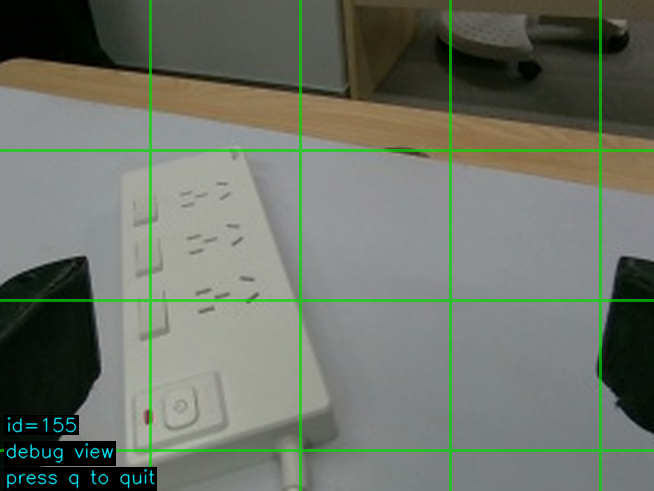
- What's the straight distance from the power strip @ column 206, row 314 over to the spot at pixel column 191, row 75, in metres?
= 1.644
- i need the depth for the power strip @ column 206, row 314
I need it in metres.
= 0.258
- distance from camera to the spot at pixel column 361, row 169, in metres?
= 0.377
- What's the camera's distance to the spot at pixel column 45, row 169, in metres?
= 0.415
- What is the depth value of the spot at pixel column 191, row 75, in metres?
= 1.739
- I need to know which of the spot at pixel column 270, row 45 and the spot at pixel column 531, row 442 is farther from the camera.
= spot at pixel column 270, row 45
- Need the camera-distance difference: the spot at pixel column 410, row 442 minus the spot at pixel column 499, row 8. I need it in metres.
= -1.069
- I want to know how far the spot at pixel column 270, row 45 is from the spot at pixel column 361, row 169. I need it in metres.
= 1.312
